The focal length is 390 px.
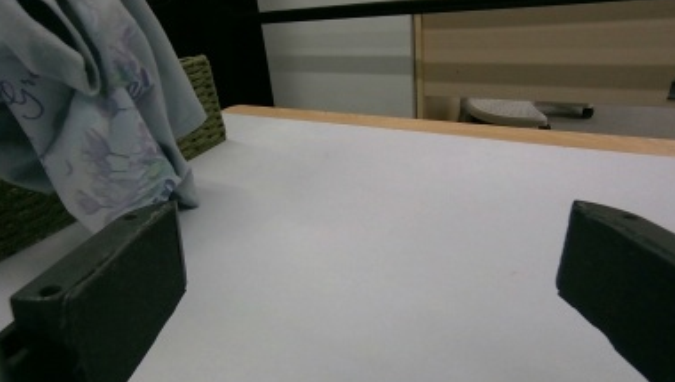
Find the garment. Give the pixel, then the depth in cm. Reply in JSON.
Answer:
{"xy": [111, 127], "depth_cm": 28.8}

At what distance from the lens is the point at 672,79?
111.6 cm

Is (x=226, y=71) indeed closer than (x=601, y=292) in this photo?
No

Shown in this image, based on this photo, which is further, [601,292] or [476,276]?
[476,276]

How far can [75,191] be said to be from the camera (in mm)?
289

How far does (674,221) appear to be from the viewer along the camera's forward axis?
291 mm

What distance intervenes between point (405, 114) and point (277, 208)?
53.92 inches

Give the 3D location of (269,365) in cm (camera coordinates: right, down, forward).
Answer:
(-4.0, 10.1, 22.4)

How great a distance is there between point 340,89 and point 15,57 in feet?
5.122

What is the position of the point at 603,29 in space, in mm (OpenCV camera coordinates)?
(797, -486, 1151)

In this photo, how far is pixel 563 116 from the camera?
1.965 meters

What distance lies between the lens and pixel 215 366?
22.6 cm

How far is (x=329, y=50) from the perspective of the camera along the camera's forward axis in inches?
66.88

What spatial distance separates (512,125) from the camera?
1.861 meters

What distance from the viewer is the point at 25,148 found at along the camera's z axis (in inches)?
11.82

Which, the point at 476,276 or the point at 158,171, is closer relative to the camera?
the point at 476,276

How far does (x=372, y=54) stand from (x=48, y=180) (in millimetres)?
1458

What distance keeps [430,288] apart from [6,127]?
1.110ft
